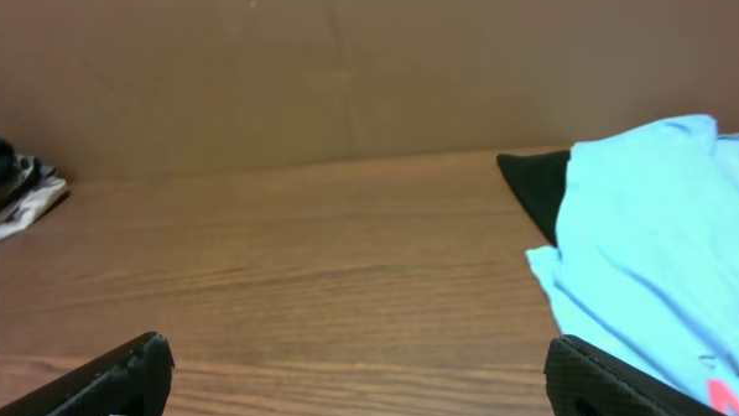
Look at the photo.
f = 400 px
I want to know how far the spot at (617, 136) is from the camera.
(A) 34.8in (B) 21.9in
B

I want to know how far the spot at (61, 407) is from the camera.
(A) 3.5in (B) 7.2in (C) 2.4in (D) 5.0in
C

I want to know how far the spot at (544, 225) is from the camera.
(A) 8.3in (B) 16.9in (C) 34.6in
B

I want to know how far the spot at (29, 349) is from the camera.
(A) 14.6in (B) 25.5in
A

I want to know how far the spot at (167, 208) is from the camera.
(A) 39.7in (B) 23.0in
B

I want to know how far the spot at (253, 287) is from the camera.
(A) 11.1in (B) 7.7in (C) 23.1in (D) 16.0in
D

